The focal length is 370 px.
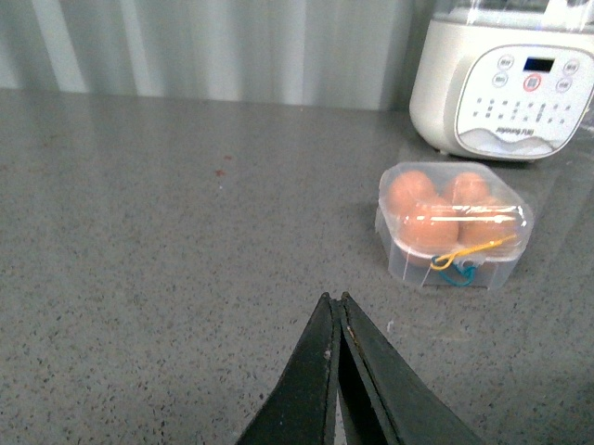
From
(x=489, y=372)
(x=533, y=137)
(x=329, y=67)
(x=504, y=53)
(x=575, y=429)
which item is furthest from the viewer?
(x=329, y=67)

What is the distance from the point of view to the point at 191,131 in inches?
22.72

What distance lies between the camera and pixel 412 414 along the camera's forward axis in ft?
0.197

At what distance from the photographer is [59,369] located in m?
0.203

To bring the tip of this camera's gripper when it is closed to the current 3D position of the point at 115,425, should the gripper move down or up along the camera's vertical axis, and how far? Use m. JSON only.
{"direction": "down", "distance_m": 0.075}

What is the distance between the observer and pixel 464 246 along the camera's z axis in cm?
26.0

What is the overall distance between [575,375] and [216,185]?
34.8cm

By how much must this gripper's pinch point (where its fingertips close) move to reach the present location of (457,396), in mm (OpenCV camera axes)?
(79, 70, 99)

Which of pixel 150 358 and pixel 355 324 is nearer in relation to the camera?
pixel 355 324

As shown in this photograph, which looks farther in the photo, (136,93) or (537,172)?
(136,93)

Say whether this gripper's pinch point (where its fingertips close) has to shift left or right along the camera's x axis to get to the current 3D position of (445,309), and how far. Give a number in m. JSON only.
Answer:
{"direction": "right", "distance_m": 0.096}

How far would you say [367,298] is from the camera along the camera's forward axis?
10.40 inches

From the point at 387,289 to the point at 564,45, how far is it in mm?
363

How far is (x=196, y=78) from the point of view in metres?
0.727

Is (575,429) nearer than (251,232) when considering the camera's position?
Yes

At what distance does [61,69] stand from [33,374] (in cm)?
74.1

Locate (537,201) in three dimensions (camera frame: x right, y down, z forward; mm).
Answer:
(279, -31, 425)

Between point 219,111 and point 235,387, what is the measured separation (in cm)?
59.7

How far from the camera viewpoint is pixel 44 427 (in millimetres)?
176

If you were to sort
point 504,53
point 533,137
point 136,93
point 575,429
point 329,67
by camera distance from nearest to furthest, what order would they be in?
1. point 575,429
2. point 504,53
3. point 533,137
4. point 329,67
5. point 136,93

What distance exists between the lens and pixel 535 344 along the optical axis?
23.5 centimetres

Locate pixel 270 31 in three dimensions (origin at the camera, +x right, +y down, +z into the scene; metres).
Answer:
(-0.048, -0.359, 0.673)

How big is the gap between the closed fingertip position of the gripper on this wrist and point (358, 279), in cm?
18.6

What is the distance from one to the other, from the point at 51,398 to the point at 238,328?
0.103m

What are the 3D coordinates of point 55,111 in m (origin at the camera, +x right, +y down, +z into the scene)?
(-0.423, -0.204, 0.642)

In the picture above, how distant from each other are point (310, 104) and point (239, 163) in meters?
0.328

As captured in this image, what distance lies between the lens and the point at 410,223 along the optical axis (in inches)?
10.42
